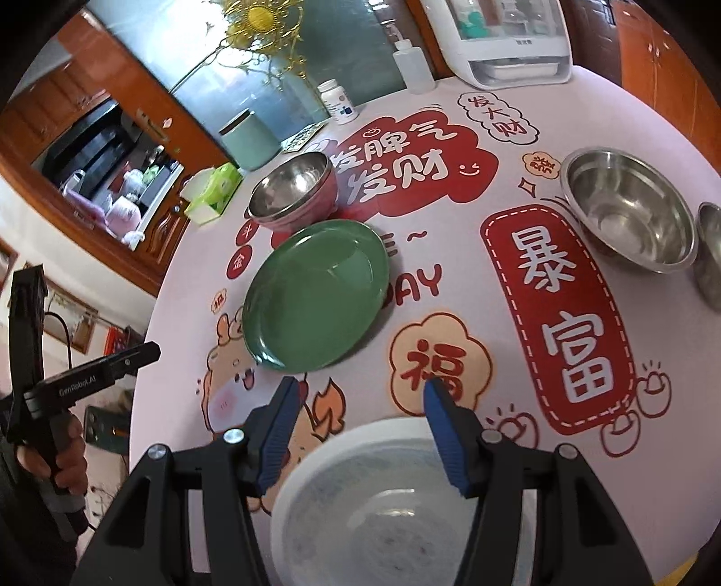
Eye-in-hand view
- distance from camera to the spot at (381,410): 8.1 in
- point-to-point distance the spot at (381,410)–the spot at (521,324): 5.0 in
- the spot at (285,321)/the spot at (521,324) farther from lens: the spot at (285,321)
- viewer distance to the spot at (211,211): 19.8 in
- range to the spot at (409,139): 13.9 in
- point-to-point distance the spot at (285,321)–the spot at (367,241): 4.6 in
- depth gap the spot at (383,81) vs the spot at (367,241): 8.5 in
